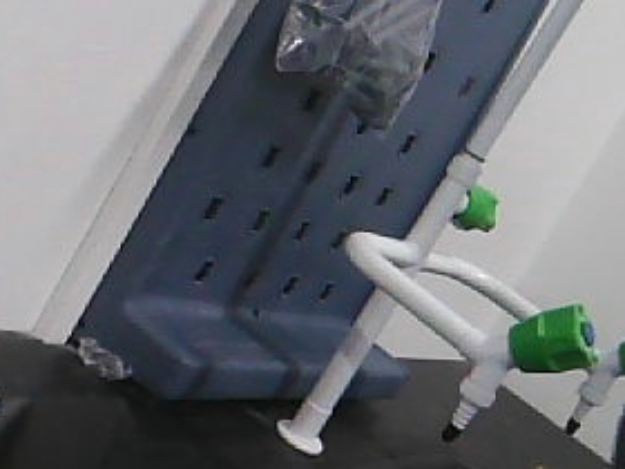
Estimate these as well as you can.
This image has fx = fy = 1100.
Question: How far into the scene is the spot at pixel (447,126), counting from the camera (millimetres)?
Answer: 1079 mm.

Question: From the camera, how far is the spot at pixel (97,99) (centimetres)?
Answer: 75.9 cm.

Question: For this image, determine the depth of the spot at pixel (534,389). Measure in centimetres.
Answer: 153.3 cm.

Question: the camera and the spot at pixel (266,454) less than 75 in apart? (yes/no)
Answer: Yes.

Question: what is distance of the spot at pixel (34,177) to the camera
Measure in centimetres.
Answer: 75.6 cm.

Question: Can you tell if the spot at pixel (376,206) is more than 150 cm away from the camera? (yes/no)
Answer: No.

